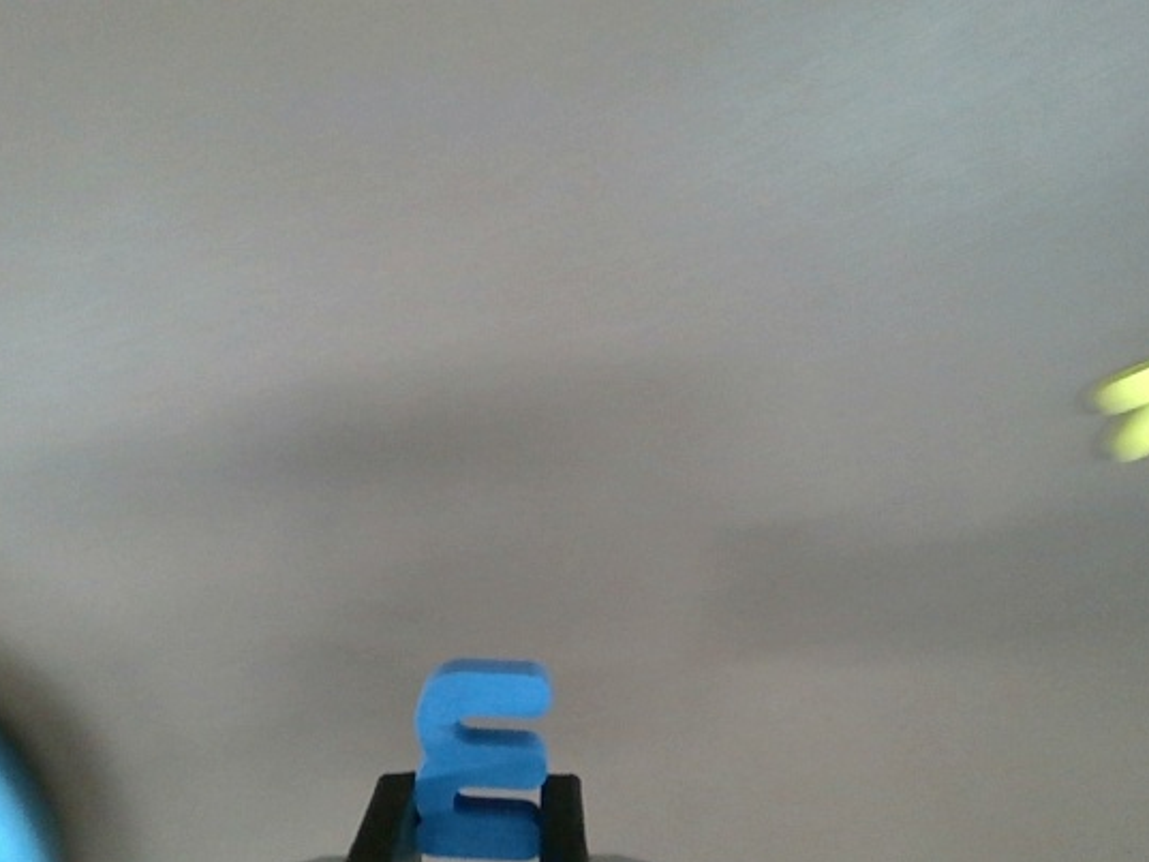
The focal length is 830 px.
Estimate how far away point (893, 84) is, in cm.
20.3
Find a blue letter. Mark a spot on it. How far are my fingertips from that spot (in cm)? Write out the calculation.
Where the fingertips would meet: at (478, 815), depth ~ 16.4 cm
Blue letter: at (480, 764), depth ~ 14.8 cm
Ahead = object depth - fingertip depth = 14.8 - 16.4 = -1.6 cm
Right of the fingertips ~ 0.1 cm
Down from the fingertips ~ -1.5 cm
Distance = sqrt(ahead**2 + right**2 + down**2) = sqrt((-1.6)**2 + 0.1**2 + (-1.5)**2) = 2.2 cm
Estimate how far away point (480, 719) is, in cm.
24.3
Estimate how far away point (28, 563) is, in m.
0.271
